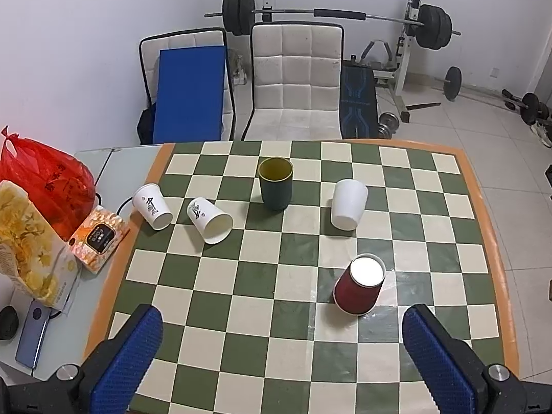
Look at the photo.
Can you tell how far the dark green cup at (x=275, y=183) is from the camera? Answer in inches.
Roughly 24.5in.
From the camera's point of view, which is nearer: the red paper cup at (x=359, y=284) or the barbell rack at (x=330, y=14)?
The red paper cup, it seems.
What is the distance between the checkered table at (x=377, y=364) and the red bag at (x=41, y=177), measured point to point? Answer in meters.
They're about 0.811m apart.
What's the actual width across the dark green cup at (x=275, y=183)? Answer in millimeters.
That'd be about 66mm.
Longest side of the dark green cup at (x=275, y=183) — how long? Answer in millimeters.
Around 120mm long.
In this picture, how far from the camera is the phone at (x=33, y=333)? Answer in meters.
About 0.512m from the camera.
